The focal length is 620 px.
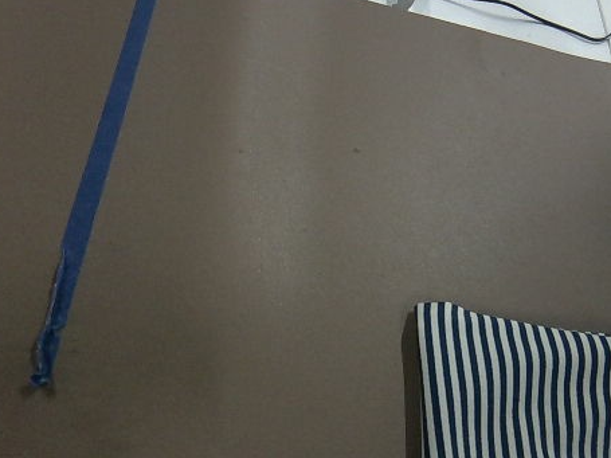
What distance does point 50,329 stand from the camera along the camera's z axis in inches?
9.88

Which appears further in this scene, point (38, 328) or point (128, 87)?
point (128, 87)

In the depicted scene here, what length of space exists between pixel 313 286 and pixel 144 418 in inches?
3.50

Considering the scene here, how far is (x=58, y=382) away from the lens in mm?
243

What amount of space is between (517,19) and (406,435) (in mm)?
456

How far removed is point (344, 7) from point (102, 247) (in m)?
0.207

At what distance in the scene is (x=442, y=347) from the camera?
28.3 cm

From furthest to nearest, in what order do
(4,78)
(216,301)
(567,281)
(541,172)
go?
(541,172) > (567,281) > (4,78) > (216,301)

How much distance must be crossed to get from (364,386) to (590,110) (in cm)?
24.0

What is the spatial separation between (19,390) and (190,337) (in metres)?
0.064

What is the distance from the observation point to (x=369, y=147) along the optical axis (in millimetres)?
329

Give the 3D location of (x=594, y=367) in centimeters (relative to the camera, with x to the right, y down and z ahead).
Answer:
(13.8, 6.6, 29.4)

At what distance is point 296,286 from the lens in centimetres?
28.3

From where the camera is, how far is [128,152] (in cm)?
29.4

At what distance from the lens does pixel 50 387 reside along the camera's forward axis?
24.2 cm

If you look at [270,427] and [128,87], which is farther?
[128,87]

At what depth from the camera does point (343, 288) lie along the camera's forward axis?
288 mm

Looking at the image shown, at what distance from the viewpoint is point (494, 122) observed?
14.15 inches

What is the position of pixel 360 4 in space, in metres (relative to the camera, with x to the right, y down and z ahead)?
(0.034, -0.138, 0.379)

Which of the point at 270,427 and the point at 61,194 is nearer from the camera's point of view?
the point at 270,427

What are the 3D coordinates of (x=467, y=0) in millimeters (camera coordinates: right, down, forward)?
(153, -215, 573)

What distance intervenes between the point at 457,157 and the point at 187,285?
0.163m

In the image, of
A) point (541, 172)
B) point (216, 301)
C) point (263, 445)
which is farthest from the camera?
point (541, 172)
